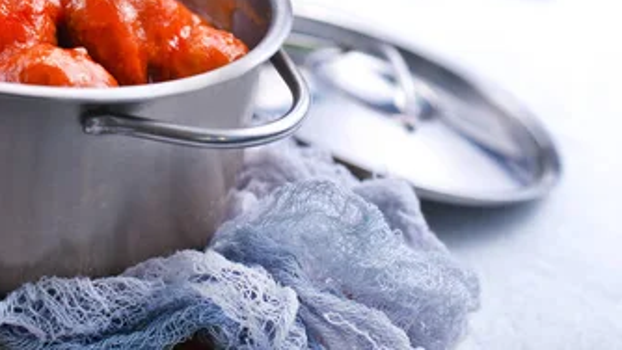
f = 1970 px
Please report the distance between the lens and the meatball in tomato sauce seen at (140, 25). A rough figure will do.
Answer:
59 cm
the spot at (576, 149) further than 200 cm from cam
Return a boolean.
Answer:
false
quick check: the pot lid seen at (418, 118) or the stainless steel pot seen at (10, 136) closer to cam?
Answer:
the stainless steel pot
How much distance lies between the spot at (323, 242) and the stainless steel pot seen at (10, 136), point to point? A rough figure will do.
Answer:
11 cm
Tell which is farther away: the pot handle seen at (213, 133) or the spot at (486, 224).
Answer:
the spot at (486, 224)
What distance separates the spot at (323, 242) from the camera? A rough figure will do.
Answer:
58 cm
